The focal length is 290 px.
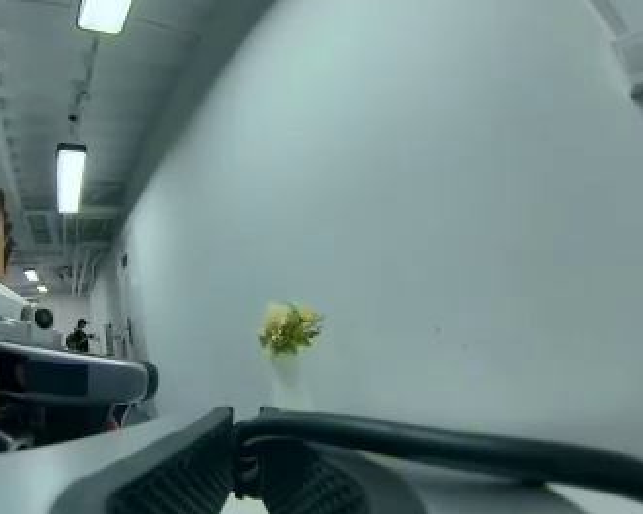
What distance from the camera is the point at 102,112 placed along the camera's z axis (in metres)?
1.628

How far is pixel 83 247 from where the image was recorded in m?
2.986

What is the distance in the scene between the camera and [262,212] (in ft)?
3.526

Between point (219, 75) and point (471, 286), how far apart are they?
1.396m

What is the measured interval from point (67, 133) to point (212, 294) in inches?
71.45

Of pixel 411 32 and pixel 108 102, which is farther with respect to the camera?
pixel 108 102

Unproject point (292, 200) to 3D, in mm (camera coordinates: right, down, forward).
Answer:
(-92, -187, 965)

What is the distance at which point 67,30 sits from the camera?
96.5 centimetres

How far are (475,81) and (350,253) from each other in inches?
19.80

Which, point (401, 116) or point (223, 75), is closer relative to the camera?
point (401, 116)

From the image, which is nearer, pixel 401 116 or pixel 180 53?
pixel 401 116

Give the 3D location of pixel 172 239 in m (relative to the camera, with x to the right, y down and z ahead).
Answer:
(-0.940, -0.119, 1.727)

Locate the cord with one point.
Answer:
(495, 456)

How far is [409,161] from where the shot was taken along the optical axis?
0.692 metres

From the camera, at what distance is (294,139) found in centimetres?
94.7

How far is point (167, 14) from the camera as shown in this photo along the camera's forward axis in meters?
1.164

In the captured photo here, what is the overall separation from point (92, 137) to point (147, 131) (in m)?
0.458

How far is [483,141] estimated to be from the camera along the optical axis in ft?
1.901
